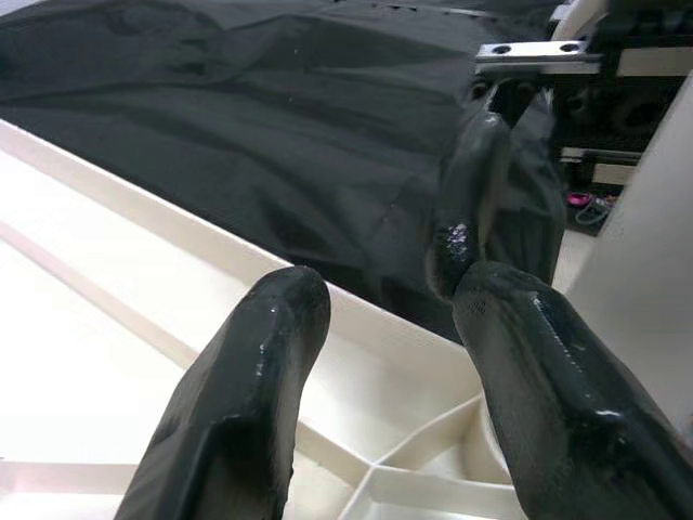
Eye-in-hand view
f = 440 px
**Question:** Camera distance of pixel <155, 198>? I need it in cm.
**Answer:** 25.7 cm

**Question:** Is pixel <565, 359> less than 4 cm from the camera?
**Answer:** No

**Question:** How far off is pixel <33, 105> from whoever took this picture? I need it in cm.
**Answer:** 35.1 cm

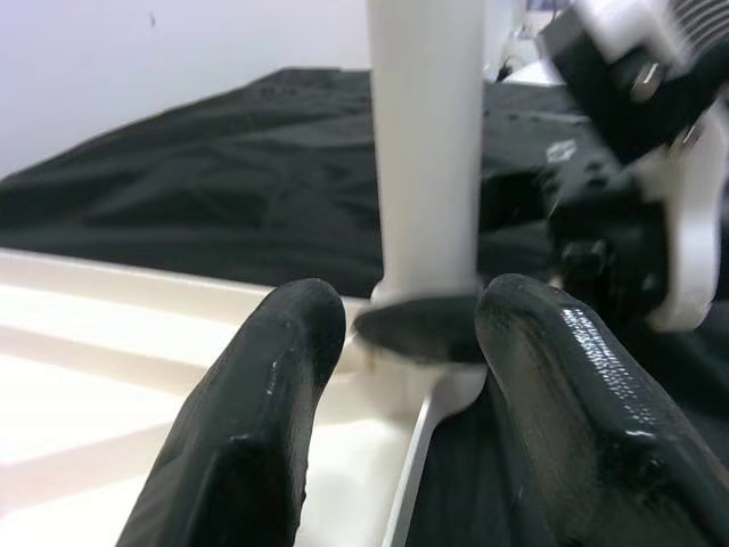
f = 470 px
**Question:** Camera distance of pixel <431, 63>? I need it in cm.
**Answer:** 13.2 cm

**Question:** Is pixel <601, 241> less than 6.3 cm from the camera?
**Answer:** No

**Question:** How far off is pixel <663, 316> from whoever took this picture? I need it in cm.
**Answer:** 14.0 cm

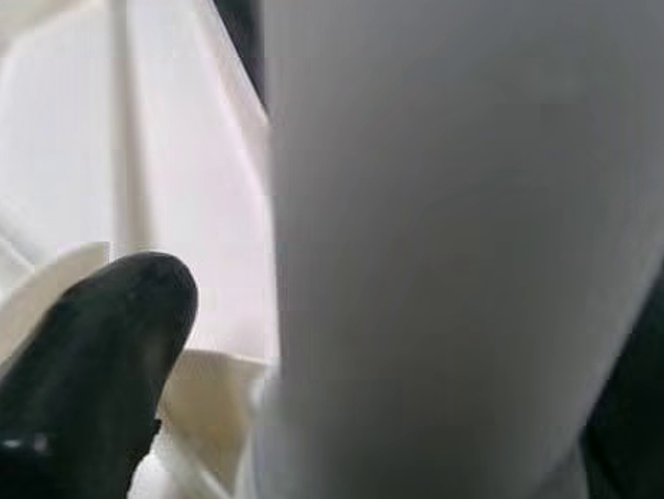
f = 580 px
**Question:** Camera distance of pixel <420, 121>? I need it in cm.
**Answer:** 3.7 cm

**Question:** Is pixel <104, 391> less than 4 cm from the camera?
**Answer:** No

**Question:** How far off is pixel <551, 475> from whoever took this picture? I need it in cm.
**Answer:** 6.3 cm

